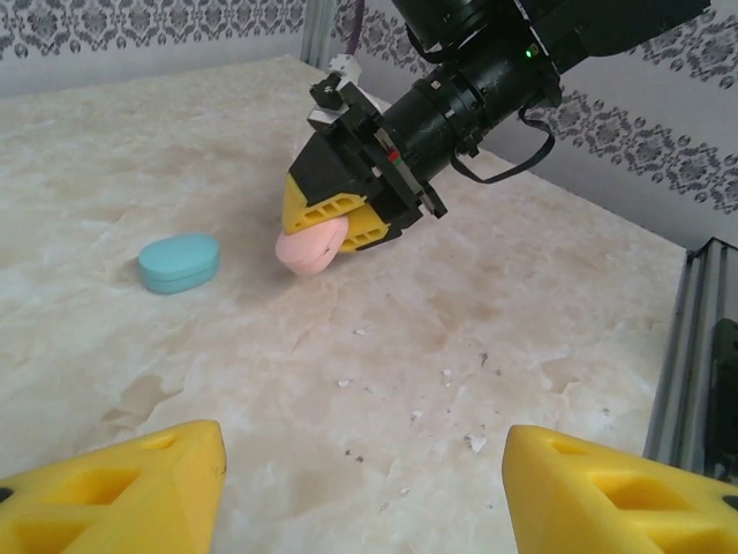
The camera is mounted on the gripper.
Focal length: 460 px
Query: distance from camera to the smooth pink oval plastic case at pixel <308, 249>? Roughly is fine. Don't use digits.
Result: Twelve inches
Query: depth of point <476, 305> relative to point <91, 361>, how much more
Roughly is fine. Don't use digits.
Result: Five inches
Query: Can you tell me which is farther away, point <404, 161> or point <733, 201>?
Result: Point <733, 201>
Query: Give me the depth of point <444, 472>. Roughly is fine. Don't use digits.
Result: Eleven inches
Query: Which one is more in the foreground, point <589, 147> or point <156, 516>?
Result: Point <156, 516>
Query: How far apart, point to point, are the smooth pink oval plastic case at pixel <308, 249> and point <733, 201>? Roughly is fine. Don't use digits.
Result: Twenty-four inches
